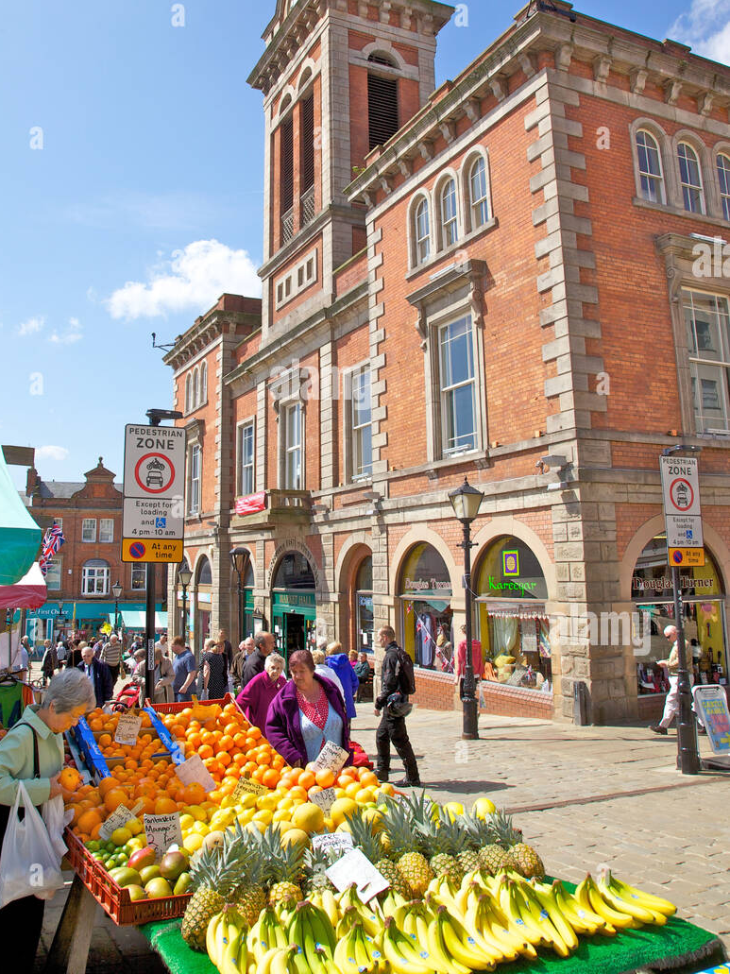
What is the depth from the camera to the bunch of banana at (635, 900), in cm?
350.6
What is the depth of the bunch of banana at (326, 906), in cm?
345.7
